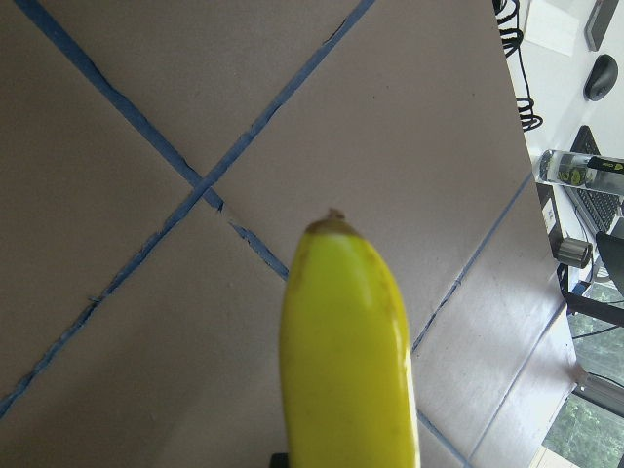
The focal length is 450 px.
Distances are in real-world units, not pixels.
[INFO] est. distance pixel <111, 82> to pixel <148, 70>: 26mm.
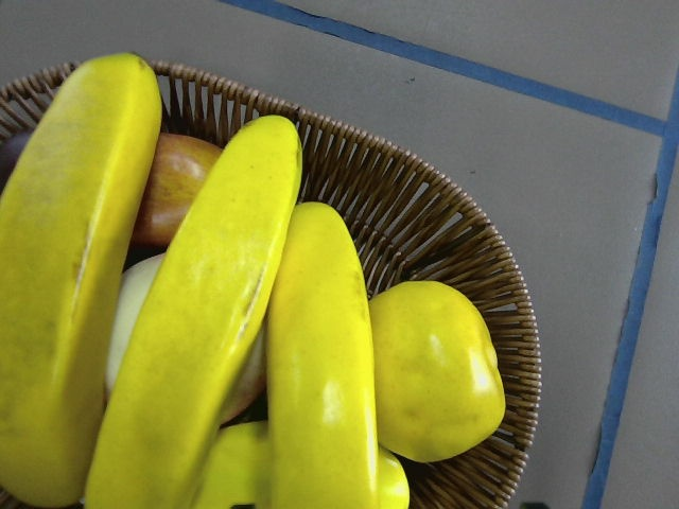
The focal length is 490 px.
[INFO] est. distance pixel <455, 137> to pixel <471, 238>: 75mm.
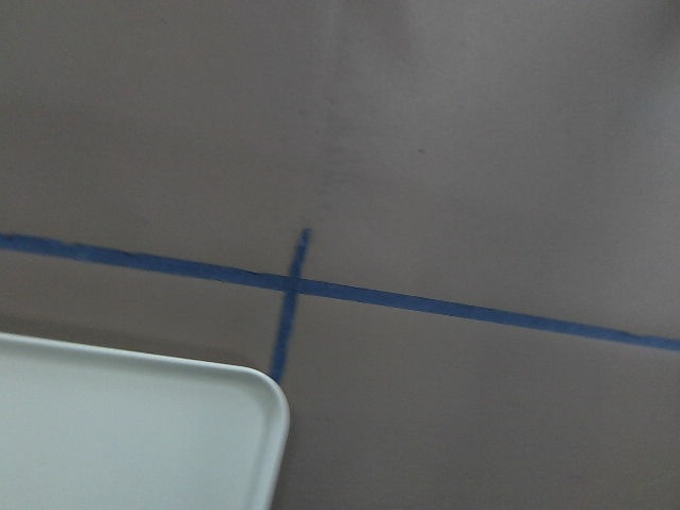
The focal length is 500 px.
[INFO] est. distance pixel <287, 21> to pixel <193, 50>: 67mm.
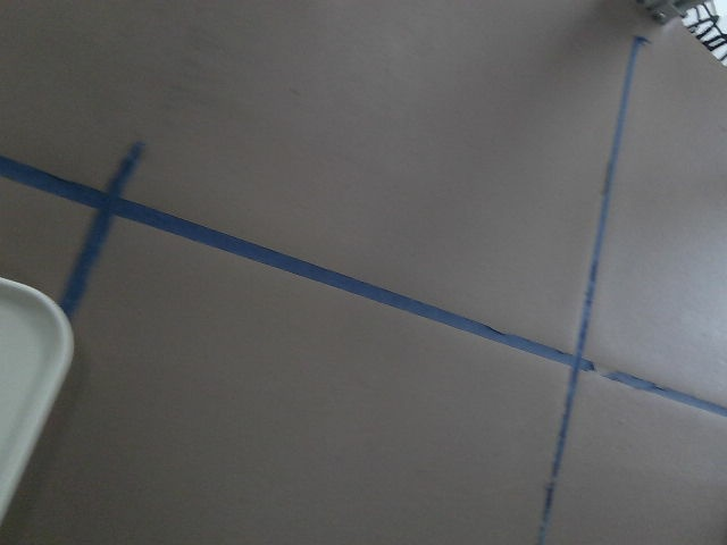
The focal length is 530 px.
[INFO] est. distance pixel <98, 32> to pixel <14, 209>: 113mm.
